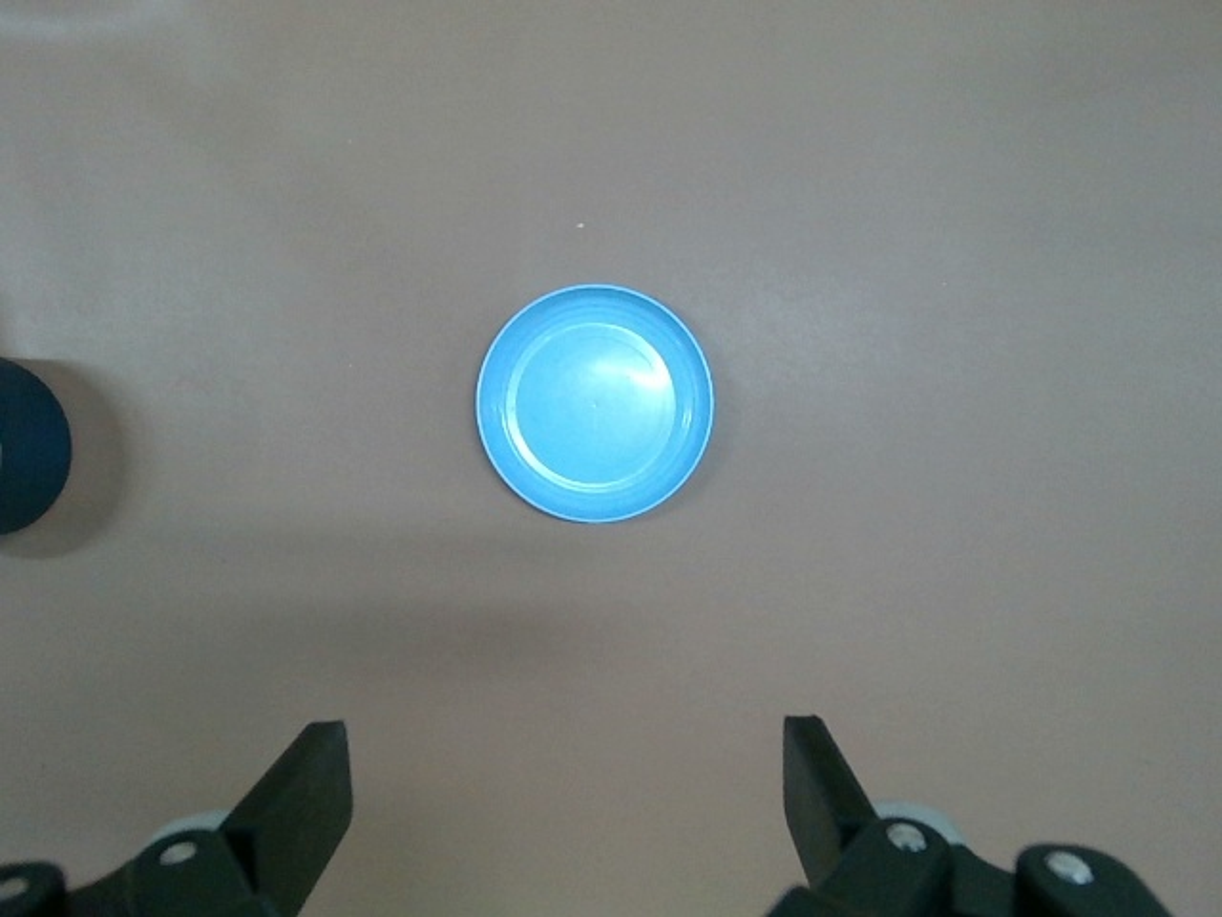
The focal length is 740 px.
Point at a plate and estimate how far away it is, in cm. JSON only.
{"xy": [596, 381], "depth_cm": 62.7}
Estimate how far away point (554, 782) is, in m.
0.658
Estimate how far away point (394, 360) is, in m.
0.634
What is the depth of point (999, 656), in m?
0.645
